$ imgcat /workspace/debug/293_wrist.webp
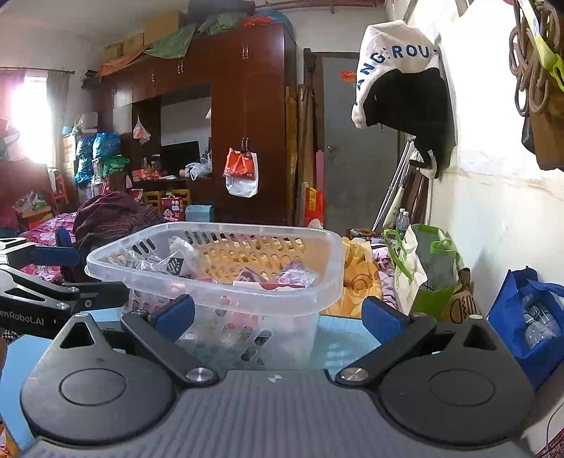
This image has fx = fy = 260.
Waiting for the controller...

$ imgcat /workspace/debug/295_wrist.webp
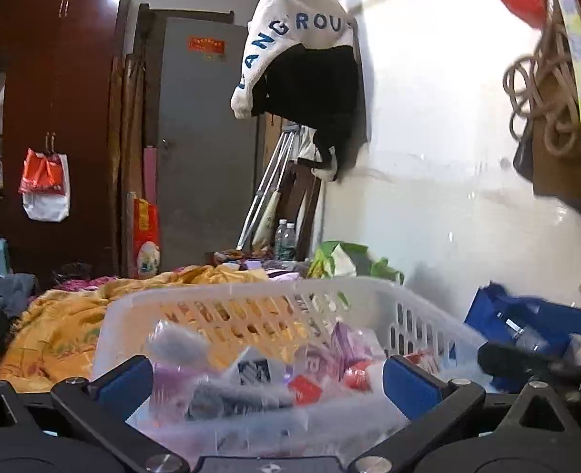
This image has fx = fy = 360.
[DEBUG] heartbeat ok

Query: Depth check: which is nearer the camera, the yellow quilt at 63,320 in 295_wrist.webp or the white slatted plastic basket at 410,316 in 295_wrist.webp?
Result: the white slatted plastic basket
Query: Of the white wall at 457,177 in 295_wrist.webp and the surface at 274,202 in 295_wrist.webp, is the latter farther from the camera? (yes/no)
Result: yes
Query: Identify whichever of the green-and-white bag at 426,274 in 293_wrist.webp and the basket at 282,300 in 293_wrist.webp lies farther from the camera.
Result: the green-and-white bag
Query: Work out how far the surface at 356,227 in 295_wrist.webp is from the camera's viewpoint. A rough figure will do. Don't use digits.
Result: one thousand four hundred twelve millimetres
